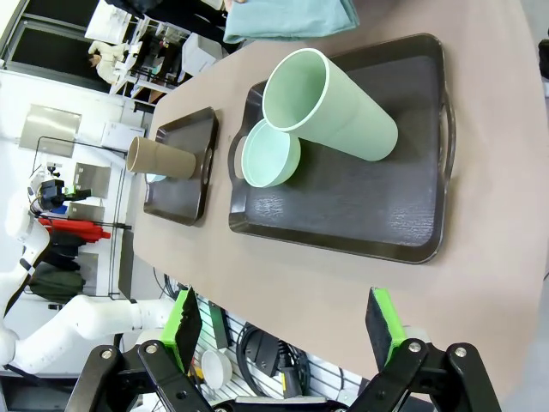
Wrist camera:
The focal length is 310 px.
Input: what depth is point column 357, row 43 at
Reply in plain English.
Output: From the lens, point column 357, row 43 is about 43.1 centimetres away.
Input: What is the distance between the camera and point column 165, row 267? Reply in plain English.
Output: The distance from the camera to point column 165, row 267 is 83.7 centimetres.
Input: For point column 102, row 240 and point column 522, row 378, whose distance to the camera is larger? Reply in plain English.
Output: Comparing how far point column 102, row 240 and point column 522, row 378 are from the camera, the farther is point column 102, row 240.
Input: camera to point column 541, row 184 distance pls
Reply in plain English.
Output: In this image, the depth of point column 541, row 184 is roughly 23.5 centimetres.
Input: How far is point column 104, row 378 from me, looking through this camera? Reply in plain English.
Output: The scene depth at point column 104, row 378 is 7.6 centimetres.
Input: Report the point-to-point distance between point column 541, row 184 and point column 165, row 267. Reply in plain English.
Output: Between point column 541, row 184 and point column 165, row 267, the distance is 86.2 centimetres.
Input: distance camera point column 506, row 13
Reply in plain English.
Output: Point column 506, row 13 appears at a camera distance of 25.4 centimetres.
